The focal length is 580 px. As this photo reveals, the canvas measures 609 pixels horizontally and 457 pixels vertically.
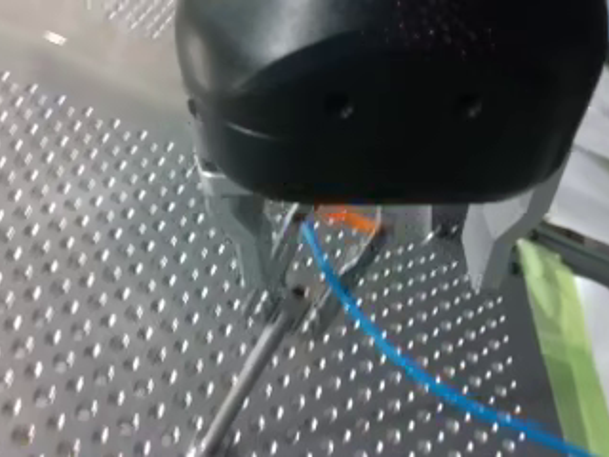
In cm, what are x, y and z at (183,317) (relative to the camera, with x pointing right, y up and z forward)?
(-6.9, -5.0, 33.0)

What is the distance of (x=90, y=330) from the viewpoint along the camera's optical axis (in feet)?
0.996

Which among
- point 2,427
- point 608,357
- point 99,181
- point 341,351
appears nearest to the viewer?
point 2,427

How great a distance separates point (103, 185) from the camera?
1.243 feet

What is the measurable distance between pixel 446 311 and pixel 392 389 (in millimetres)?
93

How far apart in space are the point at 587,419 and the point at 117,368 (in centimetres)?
31.6

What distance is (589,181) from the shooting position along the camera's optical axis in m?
0.683

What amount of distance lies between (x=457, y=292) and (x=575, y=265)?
0.560 ft

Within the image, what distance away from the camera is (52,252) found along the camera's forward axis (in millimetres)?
329

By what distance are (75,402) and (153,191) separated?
15.9 cm

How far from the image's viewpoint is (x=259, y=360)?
0.755ft

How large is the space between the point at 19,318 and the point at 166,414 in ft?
0.286

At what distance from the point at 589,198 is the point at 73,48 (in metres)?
0.546

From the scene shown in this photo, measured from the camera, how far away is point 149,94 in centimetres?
46.6

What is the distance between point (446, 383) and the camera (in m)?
0.369

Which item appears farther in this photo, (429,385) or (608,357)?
(608,357)

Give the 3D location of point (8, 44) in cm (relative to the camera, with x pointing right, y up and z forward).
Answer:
(-21.7, 13.5, 44.1)

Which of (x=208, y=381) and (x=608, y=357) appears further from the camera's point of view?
(x=608, y=357)

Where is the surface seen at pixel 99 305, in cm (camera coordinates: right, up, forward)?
(-11.1, -4.2, 31.9)

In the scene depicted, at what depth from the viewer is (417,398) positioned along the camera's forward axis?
35.1cm

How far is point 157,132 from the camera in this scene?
0.437 m

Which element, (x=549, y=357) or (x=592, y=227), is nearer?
(x=549, y=357)

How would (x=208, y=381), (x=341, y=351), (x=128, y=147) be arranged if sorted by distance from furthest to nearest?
(x=128, y=147) → (x=341, y=351) → (x=208, y=381)
